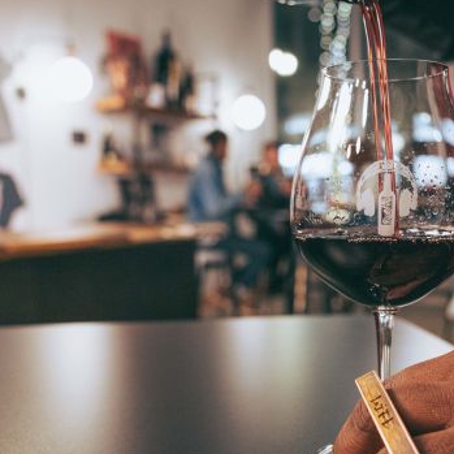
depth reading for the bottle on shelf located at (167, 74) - 3.93 m
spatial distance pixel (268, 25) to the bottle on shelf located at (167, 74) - 0.93 m
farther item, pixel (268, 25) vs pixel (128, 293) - pixel (268, 25)
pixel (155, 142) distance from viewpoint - 3.95 m
